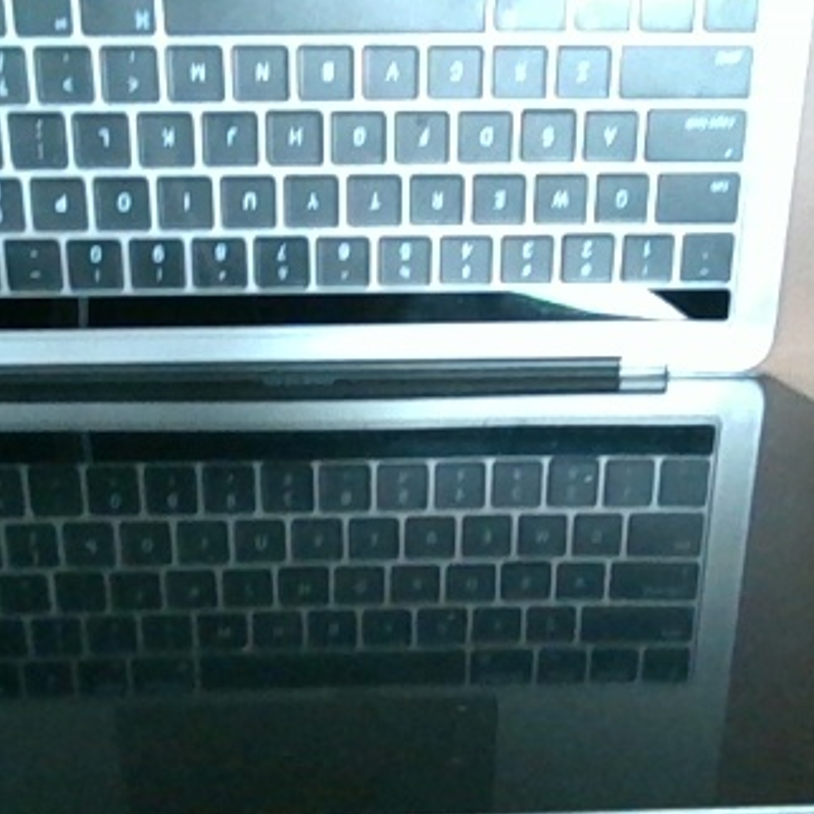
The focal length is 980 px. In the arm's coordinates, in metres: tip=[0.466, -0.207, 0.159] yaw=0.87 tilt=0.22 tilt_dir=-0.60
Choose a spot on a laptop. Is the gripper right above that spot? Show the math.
Laptop: at (370, 79)
Spot straight below the gripper: (287, 436)
Error right in the image ≈ 0.027 m
Error up in the image ≈ 0.109 m
Image right, in the arm's axes = (cos(yaw), sin(yaw)) = (cos(0.87), sin(0.87)) = (0.645, 0.764)
Image up, in the arm's axes = (-sin(yaw), cos(yaw)) = (-0.764, 0.645)
Move = error right * image right + error up * image up = 0.027 * (0.645, 0.764) + 0.109 * (-0.764, 0.645) = (-0.066, 0.091) m
Goal = tip + move = (0.466, -0.207) + (-0.066, 0.091) = (0.400, -0.116) m
Distance to move = sqrt((-0.066)^2 + 0.091^2) = 0.112 m
Lined up (within 0.02 m)? 0.112 >= 0.02, so no
